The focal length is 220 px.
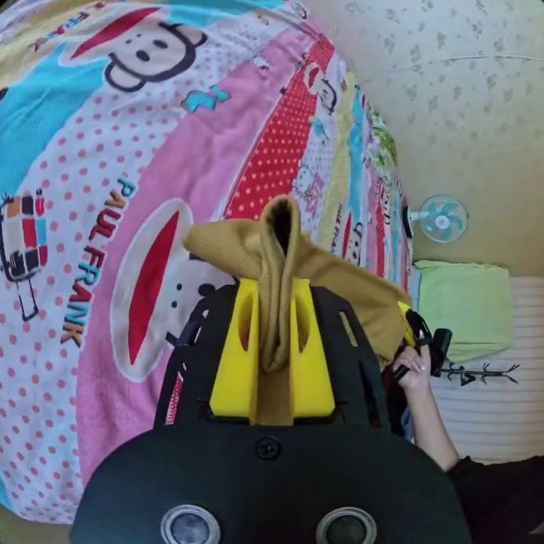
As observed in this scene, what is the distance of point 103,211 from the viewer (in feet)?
0.554

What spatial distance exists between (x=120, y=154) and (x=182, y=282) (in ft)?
0.521

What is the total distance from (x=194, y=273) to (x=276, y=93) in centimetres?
39.8

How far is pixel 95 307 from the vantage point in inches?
6.39

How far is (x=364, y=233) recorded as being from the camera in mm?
675

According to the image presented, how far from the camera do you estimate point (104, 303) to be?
0.170 m

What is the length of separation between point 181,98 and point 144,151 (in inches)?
3.86

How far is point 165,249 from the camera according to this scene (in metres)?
0.222

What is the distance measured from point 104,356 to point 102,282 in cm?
7.2

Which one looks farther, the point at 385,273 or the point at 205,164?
the point at 385,273

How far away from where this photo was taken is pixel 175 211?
230 millimetres

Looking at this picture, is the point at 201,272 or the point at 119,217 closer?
the point at 119,217

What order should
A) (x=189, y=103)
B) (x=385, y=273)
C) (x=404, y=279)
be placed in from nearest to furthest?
(x=189, y=103) → (x=385, y=273) → (x=404, y=279)

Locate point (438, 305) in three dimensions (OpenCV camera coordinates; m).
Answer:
(1.676, 0.322, 1.768)

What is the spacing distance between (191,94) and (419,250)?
2323 mm

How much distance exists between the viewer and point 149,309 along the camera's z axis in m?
0.205

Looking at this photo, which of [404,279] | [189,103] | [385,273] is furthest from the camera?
[404,279]

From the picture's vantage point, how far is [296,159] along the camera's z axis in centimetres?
39.3

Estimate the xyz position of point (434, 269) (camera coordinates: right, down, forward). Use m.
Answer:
(1.719, -0.043, 1.896)

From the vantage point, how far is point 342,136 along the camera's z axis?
0.586m

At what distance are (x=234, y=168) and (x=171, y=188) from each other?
0.104m

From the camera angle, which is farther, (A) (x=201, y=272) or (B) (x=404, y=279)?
(B) (x=404, y=279)

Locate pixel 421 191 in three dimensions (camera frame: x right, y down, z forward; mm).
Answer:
(1103, -608, 1319)
